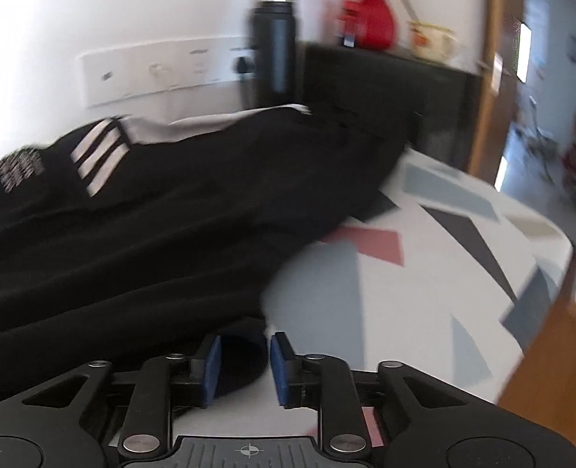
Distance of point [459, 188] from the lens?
around 18 in

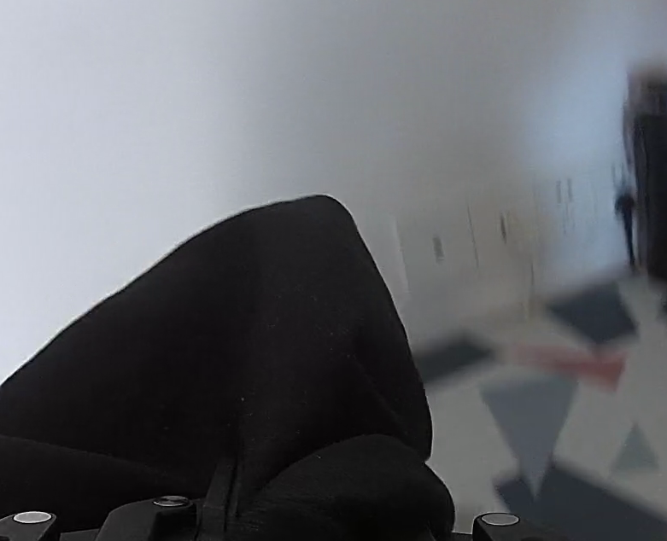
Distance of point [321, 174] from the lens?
around 24 in

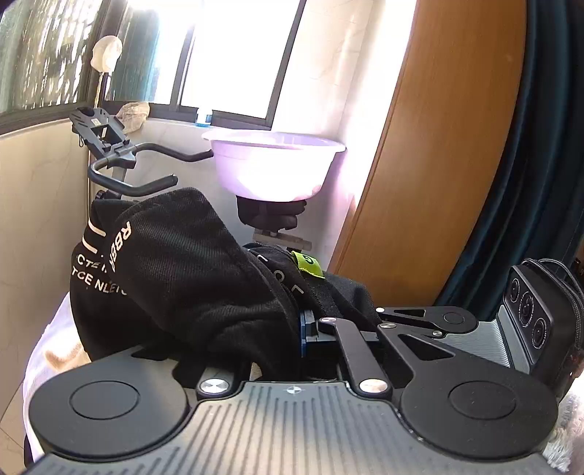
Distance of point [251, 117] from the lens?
around 42 in

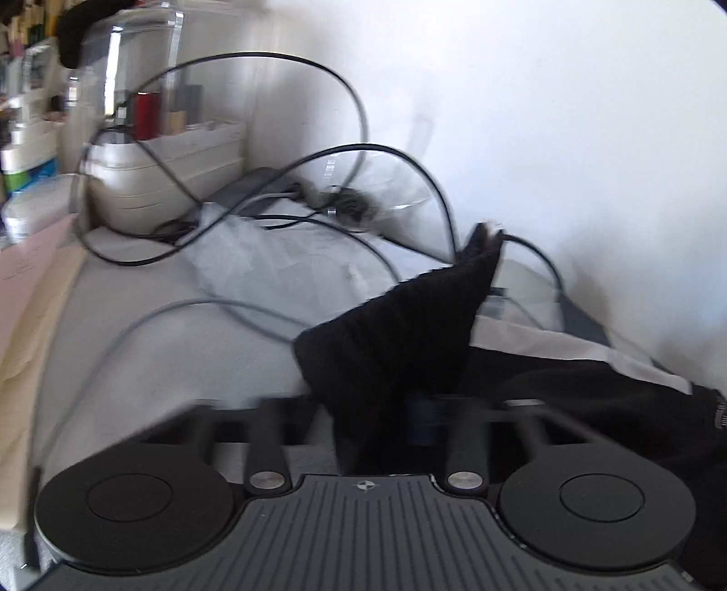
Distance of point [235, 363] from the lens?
around 8 in

